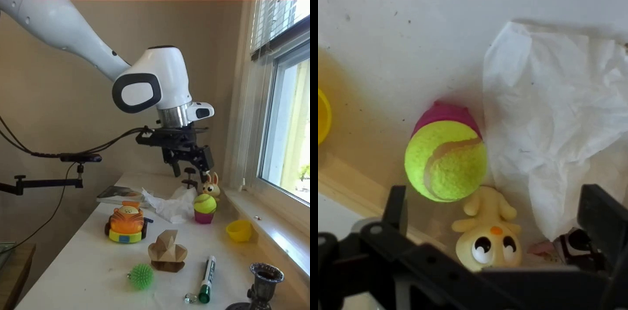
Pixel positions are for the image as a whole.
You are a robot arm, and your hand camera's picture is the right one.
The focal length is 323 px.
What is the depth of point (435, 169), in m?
0.22
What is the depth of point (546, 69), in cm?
23.5
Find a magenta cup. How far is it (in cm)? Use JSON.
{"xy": [445, 112], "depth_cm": 25.3}
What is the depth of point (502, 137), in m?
0.29
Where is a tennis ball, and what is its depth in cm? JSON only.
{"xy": [446, 163], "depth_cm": 22.0}
